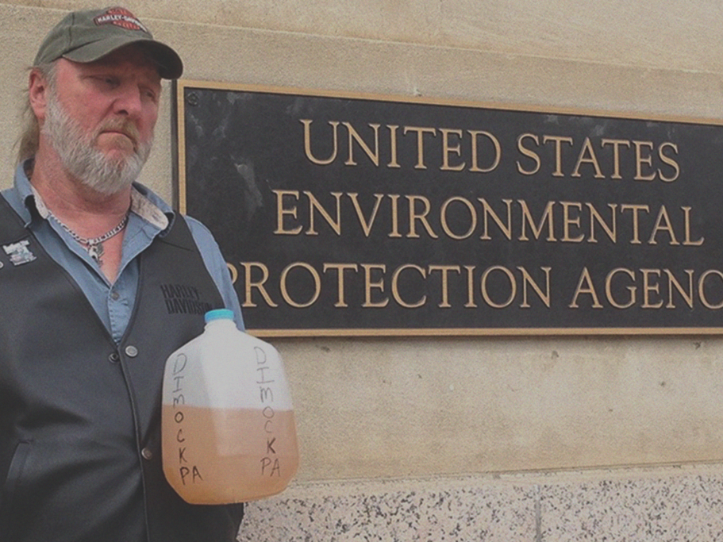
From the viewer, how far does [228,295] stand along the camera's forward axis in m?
3.15

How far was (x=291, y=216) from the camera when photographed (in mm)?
4131

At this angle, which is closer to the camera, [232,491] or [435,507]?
[232,491]

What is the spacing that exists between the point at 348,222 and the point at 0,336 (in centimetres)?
175

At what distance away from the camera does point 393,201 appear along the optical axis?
4.27 meters

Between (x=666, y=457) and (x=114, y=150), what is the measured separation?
8.11 ft

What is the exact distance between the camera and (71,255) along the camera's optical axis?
2822 millimetres

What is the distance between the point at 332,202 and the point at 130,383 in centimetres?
162

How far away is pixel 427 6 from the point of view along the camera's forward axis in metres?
4.47

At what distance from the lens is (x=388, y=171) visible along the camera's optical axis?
4.28 m

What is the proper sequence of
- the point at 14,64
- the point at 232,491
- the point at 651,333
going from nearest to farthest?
the point at 232,491
the point at 14,64
the point at 651,333

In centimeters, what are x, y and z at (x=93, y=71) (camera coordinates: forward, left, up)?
(287, 58, 43)

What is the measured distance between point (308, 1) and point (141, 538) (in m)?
2.21

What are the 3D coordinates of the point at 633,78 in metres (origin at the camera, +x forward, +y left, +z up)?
(4.67, -0.96, 0.68)

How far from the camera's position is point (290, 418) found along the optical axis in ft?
9.02

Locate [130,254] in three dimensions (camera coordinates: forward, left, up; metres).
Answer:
(2.88, 0.50, 0.04)

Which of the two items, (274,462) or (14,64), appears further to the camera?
(14,64)

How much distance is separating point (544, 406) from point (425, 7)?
4.58 feet

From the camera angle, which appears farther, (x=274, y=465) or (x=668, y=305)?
(x=668, y=305)

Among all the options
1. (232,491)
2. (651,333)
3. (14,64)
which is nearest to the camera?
(232,491)

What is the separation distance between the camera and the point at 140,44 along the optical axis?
2852 mm

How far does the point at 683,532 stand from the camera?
14.5 feet

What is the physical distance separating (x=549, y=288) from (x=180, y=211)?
51.0 inches
